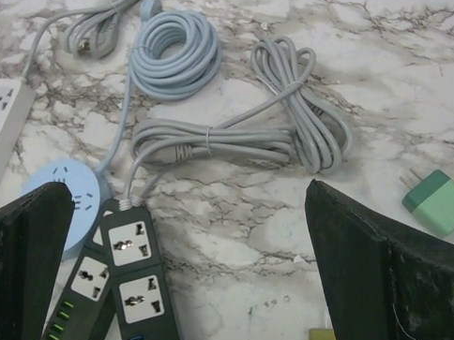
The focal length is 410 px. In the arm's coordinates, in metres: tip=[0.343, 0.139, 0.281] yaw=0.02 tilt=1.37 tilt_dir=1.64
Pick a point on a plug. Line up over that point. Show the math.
Plug: at (436, 201)
Going straight down, the gripper lands at: (270, 289)
Offset right in the picture ≈ 0.151 m
Offset up in the picture ≈ 0.060 m
Picture right, in the arm's axes = (cos(yaw), sin(yaw)) = (cos(0.02), sin(0.02)) = (1.000, 0.020)
Picture up, in the arm's axes = (-sin(yaw), cos(yaw)) = (-0.020, 1.000)
Move = offset right · picture right + offset up · picture up = 0.151 · (1.000, 0.020) + 0.060 · (-0.020, 1.000) = (0.150, 0.063) m
Goal = tip + move = (0.343, 0.139) + (0.150, 0.063) = (0.493, 0.202) m
Distance to move = √(0.150² + 0.063²) = 0.163 m
Lined up before moving (within 0.02 m)? 0.163 ≥ 0.02, so no
